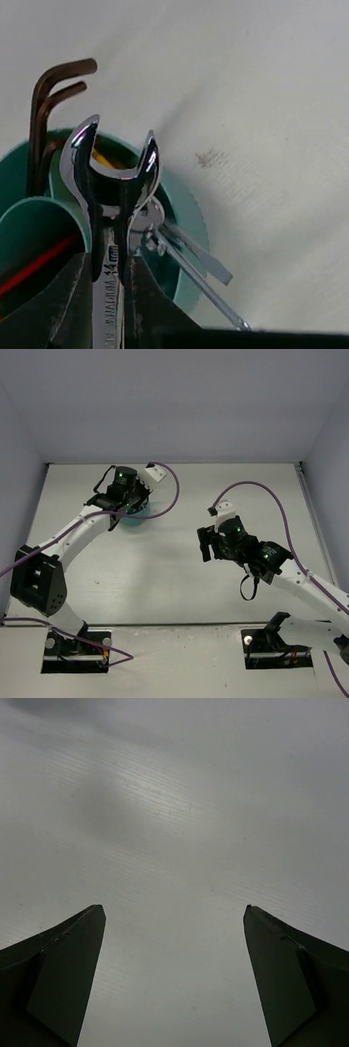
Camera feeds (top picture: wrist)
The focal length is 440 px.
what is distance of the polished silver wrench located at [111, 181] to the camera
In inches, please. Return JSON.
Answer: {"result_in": 5.3}
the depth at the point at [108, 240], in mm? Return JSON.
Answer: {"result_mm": 140}
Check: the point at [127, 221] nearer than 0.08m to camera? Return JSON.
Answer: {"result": false}
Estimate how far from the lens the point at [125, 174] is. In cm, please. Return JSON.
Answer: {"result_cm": 13.5}
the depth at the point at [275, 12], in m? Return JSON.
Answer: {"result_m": 0.332}
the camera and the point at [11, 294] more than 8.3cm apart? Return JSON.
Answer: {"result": true}
